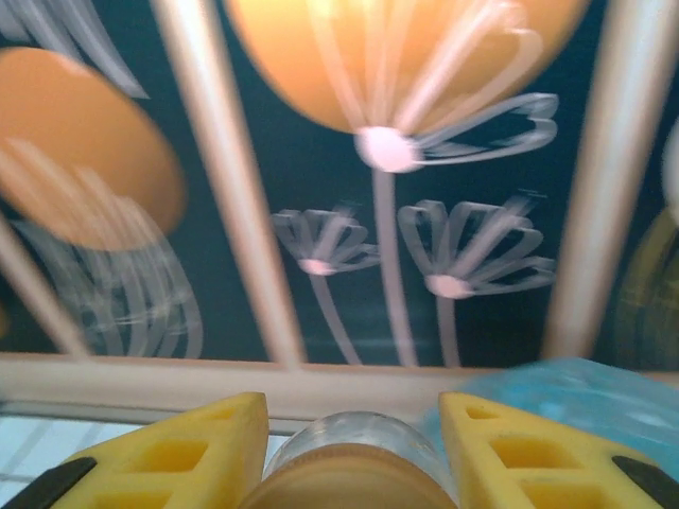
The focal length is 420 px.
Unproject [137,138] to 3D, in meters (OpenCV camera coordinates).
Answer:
(-0.204, -0.122, 0.420)

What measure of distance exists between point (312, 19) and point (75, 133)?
274mm

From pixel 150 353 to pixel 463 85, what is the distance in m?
0.555

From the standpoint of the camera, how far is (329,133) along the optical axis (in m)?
0.386

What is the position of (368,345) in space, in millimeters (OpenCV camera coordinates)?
(38, 111, 540)

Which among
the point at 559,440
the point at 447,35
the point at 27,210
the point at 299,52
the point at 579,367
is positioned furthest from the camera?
the point at 27,210

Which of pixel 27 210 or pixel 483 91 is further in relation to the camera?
pixel 27 210

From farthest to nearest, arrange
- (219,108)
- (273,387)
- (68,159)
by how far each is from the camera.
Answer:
(273,387)
(68,159)
(219,108)

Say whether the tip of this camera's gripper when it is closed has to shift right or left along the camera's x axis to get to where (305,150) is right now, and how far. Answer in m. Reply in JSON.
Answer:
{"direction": "left", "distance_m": 0.035}

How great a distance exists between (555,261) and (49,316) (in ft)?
2.232

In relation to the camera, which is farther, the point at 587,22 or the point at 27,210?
the point at 27,210

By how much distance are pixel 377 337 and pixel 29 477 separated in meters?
0.563

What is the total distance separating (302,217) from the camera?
1.458 ft

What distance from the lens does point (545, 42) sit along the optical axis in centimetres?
31.7

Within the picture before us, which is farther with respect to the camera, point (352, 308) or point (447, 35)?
point (352, 308)

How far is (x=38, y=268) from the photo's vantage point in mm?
556

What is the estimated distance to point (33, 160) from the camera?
45.6 centimetres

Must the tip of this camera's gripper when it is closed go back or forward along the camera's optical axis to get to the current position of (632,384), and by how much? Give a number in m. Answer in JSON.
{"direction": "forward", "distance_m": 0.186}

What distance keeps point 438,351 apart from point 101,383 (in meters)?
0.554

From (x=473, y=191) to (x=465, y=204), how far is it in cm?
1.5

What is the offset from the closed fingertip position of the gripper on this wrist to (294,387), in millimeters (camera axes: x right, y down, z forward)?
(-68, 155, 522)

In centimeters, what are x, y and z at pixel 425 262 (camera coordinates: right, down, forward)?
(9.3, 0.4, 45.2)

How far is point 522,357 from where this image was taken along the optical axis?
1.675 feet

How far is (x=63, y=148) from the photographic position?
0.441m

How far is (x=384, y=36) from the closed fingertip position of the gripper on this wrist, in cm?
32.2

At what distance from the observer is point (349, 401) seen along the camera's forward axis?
61.2 centimetres

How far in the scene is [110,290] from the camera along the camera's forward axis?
55.8cm
